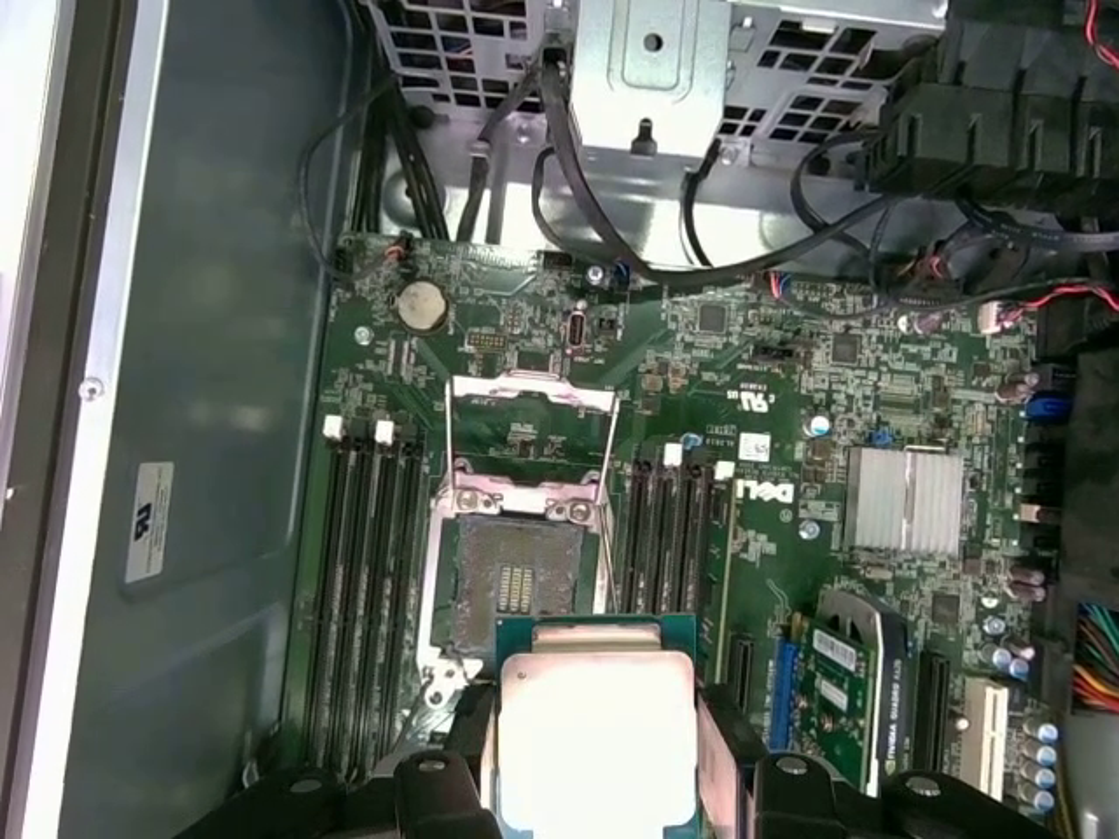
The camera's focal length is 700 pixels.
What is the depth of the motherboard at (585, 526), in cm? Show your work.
Real size ≈ 30.1 cm
Edge pixels: (307, 502), (1016, 565)
Size in the image = sqrt((1016 - 307)^2 + (565 - 502)^2) = 712 px
Depth = focal length * real size / size in the image = 700 * 30.1 / 712 = 29.6 cm
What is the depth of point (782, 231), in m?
0.312
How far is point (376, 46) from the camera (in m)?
0.273
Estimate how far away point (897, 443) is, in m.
0.294
